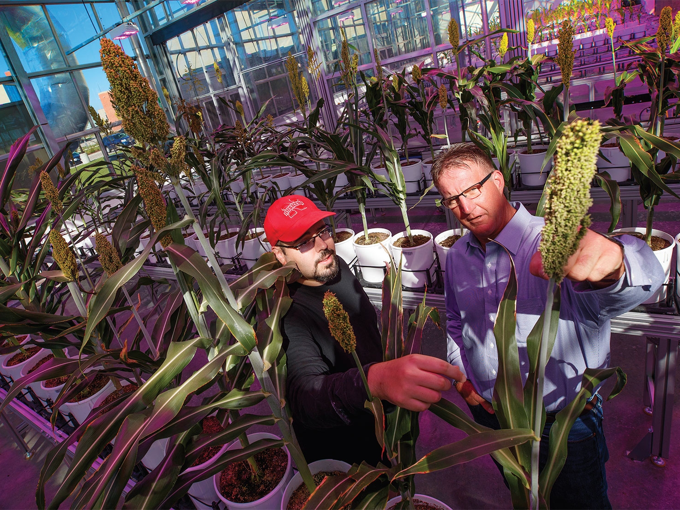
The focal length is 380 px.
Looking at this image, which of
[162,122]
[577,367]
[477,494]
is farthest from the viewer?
[477,494]

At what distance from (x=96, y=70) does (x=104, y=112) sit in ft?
2.16

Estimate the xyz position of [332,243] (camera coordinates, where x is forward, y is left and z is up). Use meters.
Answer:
(1.19, 0.02, 0.04)

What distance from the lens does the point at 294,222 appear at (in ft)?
3.46

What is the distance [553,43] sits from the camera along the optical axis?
12.0ft

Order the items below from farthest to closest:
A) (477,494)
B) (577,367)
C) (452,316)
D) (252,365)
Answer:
(477,494) → (452,316) → (577,367) → (252,365)

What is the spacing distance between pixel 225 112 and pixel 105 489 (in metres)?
7.11

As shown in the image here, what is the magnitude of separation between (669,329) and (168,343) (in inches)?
57.2

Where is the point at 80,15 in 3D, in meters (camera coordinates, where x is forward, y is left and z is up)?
(6.43, 4.33, 4.00)

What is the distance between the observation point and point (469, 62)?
130 inches

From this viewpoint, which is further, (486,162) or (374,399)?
(486,162)

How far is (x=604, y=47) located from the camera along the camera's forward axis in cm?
356

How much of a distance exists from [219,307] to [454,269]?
0.75 meters

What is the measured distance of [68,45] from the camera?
20.5ft

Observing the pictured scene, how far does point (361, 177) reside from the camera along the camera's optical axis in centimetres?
172

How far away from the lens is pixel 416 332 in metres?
0.76

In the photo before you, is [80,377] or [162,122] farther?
[80,377]

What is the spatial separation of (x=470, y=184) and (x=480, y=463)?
1.40 m

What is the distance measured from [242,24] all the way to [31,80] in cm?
319

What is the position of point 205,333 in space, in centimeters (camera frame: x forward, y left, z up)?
(91, 32, -19)

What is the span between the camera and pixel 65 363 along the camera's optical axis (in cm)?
113

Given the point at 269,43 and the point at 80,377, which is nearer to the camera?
the point at 80,377

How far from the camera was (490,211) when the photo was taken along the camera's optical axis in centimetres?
102
